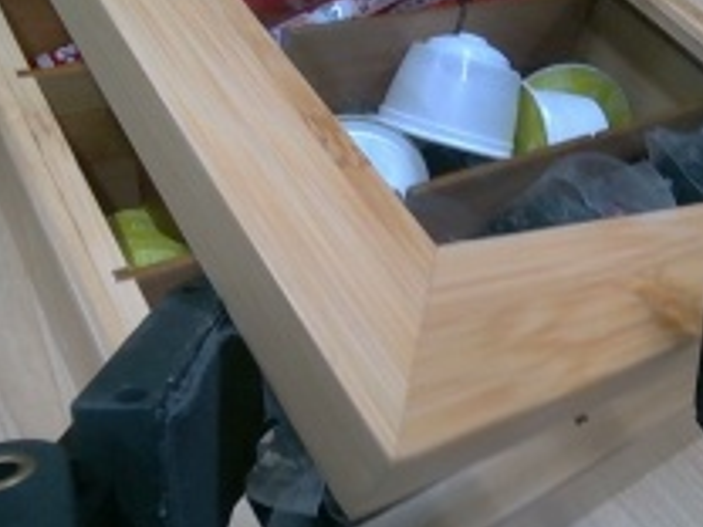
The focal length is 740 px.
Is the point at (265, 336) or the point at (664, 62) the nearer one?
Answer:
the point at (265, 336)
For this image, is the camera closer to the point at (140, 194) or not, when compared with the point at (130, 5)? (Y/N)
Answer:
N
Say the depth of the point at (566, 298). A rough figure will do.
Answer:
10 cm
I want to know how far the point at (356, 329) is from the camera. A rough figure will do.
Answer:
8 cm
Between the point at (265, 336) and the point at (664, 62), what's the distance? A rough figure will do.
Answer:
23 cm
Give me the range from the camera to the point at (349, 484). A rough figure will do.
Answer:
8 cm
